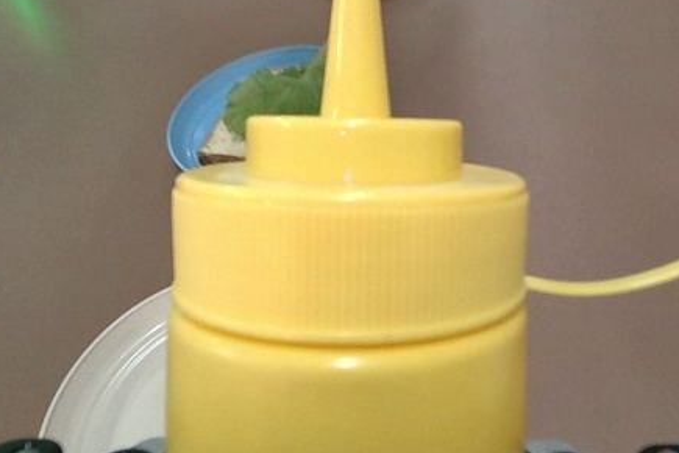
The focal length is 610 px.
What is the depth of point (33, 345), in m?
0.44
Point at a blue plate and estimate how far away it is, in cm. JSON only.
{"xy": [195, 127], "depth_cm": 56.4}
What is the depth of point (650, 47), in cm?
59.2
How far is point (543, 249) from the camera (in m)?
0.44
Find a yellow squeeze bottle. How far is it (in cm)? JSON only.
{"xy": [347, 324], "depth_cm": 8.2}
